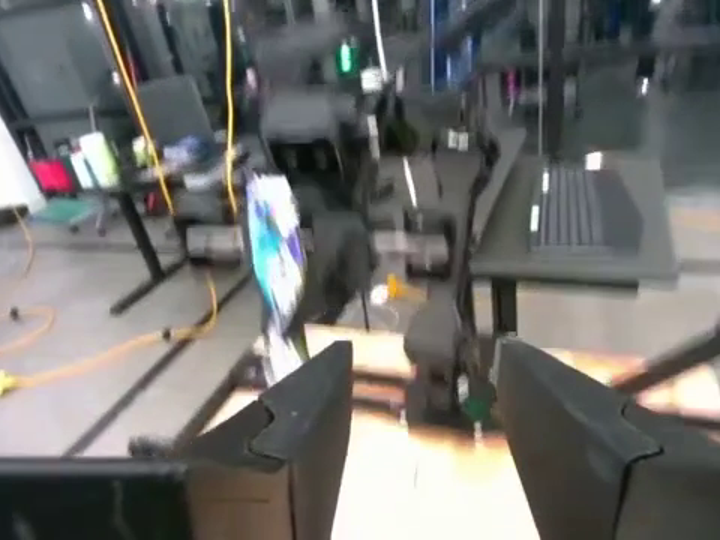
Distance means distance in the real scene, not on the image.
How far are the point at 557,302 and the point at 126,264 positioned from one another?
2945mm

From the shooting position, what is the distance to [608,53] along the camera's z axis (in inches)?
119.46

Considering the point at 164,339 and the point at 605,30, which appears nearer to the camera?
the point at 164,339

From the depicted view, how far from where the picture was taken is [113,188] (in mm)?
2405

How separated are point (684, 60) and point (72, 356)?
4206mm

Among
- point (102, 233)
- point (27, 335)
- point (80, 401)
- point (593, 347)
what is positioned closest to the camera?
point (593, 347)

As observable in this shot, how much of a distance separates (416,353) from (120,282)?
3193mm

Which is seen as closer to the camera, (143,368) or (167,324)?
(143,368)

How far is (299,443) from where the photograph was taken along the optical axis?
61mm

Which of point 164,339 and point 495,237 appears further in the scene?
point 164,339

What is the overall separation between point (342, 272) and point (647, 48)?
348.9 cm

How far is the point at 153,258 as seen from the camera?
322.5cm

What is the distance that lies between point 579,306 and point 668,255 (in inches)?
60.18

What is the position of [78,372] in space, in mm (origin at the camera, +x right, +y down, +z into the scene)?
(-1429, 523, 2495)

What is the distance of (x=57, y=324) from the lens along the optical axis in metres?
2.952

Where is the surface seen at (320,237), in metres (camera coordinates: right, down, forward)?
(-0.026, -0.021, 0.318)

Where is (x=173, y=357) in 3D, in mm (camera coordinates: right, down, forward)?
(-940, 443, 2469)

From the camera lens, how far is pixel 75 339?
277.9 centimetres

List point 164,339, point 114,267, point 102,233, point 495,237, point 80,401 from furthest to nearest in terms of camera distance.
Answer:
point 102,233 → point 114,267 → point 164,339 → point 80,401 → point 495,237

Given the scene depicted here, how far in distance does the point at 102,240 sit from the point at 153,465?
4.593 meters

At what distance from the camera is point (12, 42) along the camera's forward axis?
4263mm

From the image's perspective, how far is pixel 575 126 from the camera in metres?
3.617

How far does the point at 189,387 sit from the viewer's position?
87.73 inches
